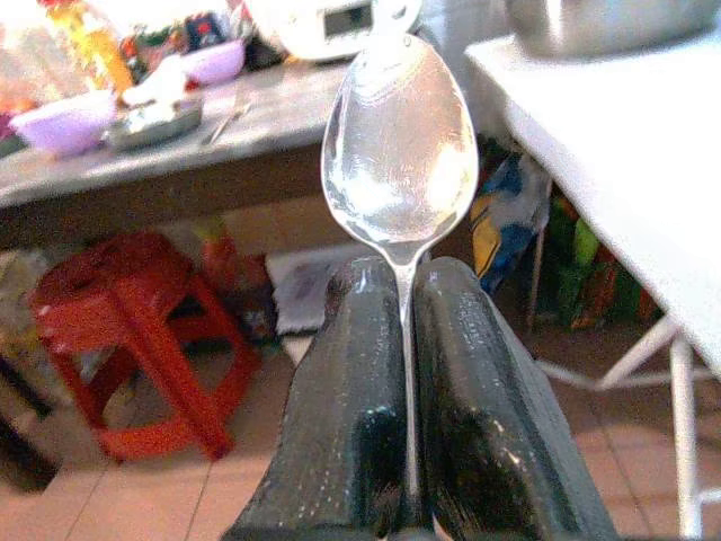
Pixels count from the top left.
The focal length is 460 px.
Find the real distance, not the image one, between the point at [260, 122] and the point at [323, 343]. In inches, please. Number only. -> 22.6
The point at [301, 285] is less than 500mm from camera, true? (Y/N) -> N
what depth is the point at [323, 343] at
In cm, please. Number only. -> 7.1
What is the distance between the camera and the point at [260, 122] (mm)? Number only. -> 596
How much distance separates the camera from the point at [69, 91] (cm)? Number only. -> 109.2
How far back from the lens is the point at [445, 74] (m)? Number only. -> 0.122
